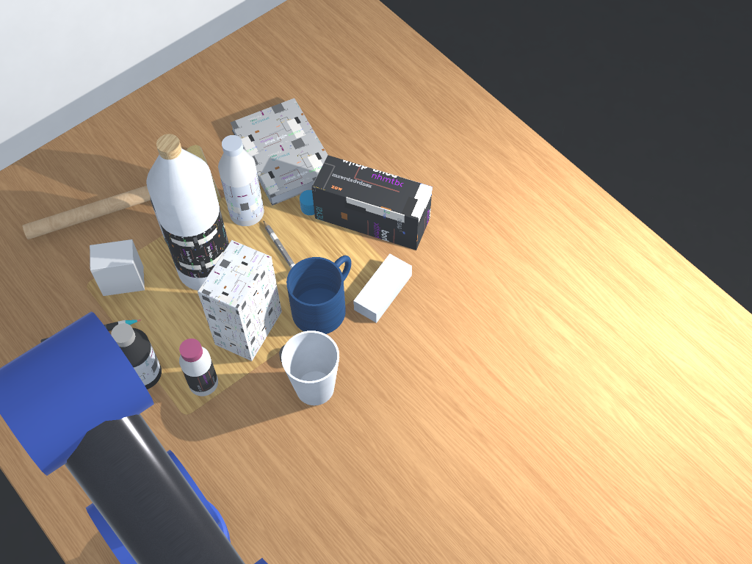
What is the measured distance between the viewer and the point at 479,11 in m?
2.89

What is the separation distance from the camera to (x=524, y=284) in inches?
60.04

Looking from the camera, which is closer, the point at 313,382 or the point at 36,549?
the point at 313,382

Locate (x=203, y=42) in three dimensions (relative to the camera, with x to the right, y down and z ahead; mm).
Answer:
(-333, -462, 1898)

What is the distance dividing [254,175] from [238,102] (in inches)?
10.68

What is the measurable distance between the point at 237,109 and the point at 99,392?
901 mm

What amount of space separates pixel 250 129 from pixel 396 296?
0.39 m

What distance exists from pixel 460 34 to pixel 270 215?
145.0 cm

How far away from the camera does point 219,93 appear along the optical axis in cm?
172.3

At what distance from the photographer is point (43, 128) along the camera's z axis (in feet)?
5.81

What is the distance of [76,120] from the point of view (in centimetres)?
181.3

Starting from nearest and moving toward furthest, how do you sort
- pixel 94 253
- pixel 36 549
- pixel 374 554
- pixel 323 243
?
pixel 374 554
pixel 94 253
pixel 323 243
pixel 36 549

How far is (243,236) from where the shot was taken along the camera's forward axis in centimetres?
157.3

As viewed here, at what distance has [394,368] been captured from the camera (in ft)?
4.77

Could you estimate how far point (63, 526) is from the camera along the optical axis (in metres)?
1.34

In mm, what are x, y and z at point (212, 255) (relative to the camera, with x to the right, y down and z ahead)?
(-241, -39, 1450)

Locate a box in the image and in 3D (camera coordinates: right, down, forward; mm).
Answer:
[371, 202], at (-6, -121, 1497)

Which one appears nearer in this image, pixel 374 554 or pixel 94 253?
pixel 374 554
